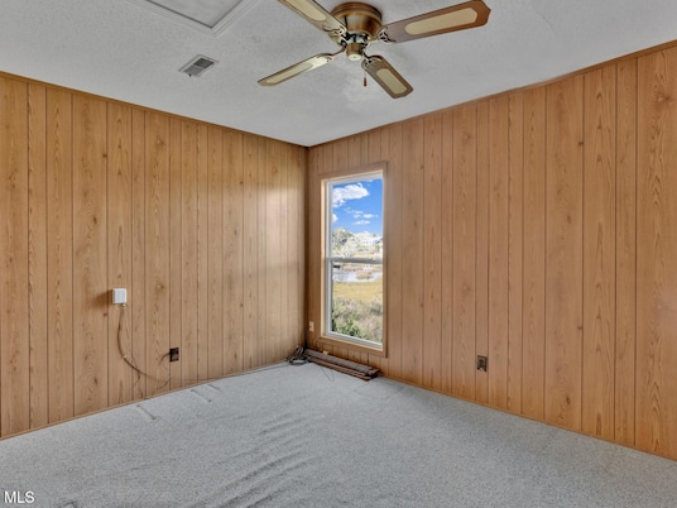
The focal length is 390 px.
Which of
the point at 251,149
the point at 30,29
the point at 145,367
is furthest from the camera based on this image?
the point at 251,149

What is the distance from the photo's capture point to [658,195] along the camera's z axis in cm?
237

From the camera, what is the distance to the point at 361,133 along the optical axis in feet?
12.9

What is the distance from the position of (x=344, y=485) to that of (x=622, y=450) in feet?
5.73

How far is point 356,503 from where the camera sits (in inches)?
76.2

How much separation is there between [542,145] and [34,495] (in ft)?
12.2

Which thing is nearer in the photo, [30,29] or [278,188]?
[30,29]

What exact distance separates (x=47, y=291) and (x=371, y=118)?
9.62ft

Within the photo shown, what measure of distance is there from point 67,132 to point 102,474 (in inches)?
91.5

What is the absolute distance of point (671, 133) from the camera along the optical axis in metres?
2.33

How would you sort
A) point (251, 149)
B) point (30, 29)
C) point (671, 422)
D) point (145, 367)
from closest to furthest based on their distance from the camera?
point (30, 29) < point (671, 422) < point (145, 367) < point (251, 149)

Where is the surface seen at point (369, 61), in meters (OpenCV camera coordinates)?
(0.16, -0.99, 1.98)

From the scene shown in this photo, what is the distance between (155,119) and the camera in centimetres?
322

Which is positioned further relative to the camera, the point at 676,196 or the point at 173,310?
the point at 173,310

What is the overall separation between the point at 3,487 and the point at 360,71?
3.15 metres

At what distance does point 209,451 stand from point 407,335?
6.36 ft

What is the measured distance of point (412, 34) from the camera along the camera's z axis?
5.65 feet

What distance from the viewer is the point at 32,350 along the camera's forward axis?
261cm

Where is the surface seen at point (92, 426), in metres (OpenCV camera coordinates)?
(-1.74, 1.22, 2.66)

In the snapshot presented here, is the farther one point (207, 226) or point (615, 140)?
point (207, 226)

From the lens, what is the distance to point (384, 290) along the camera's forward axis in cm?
374

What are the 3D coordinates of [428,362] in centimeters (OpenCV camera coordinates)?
(79, 95, 343)

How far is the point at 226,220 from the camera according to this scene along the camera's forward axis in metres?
3.74
